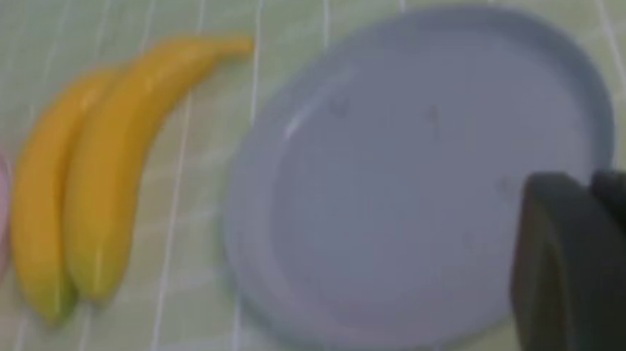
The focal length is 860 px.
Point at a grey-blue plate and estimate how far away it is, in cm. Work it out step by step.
Location: (416, 174)
Endpoints: (293, 344), (523, 13)
Size in the image = sqrt((523 - 293)^2 + (344 - 13)^2) = 403 px
True size ≈ 19.2 cm
Distance = focal length * true size / size in the image = 860 * 19.2 / 403 = 41.0 cm
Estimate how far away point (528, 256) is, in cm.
11.5
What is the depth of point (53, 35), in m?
0.700
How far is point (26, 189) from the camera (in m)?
0.503
